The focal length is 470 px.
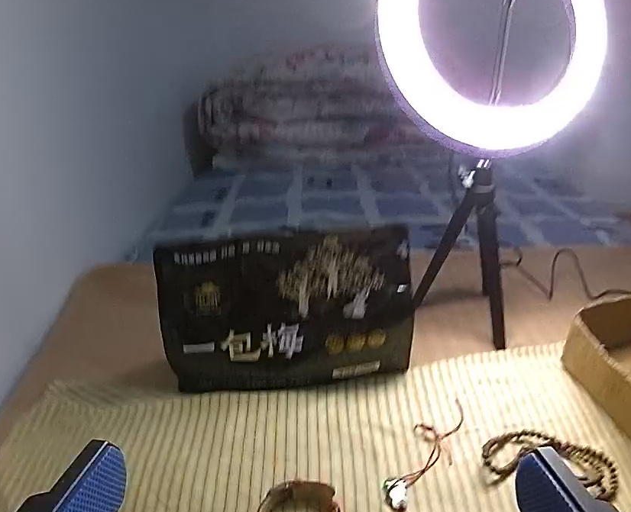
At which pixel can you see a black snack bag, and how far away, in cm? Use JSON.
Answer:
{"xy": [285, 310], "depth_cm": 42.6}

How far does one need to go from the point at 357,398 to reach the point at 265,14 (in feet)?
4.59

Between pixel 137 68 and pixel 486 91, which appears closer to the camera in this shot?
pixel 486 91

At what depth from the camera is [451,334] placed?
0.51m

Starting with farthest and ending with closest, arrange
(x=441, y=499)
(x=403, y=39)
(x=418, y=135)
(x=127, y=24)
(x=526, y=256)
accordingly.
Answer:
(x=418, y=135), (x=127, y=24), (x=526, y=256), (x=403, y=39), (x=441, y=499)

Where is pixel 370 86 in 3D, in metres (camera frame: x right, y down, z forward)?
(0.137, -0.436, 1.147)

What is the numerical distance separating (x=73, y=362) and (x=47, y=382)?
0.04 m

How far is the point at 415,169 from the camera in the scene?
46.57 inches

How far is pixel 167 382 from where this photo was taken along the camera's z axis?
0.45 m

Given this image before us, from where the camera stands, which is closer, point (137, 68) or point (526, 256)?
point (526, 256)

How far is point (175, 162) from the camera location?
111.4cm

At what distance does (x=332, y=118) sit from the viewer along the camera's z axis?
120.7 centimetres

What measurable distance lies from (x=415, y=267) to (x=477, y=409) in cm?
29.6

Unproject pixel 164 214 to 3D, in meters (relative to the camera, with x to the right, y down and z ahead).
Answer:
(-0.329, -0.096, 0.998)

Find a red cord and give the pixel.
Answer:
(397, 494)

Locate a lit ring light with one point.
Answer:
[491, 24]

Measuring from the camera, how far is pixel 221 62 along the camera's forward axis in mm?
1516

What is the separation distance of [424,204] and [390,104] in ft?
1.25

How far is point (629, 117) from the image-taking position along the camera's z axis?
5.297ft

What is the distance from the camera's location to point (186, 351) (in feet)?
1.37
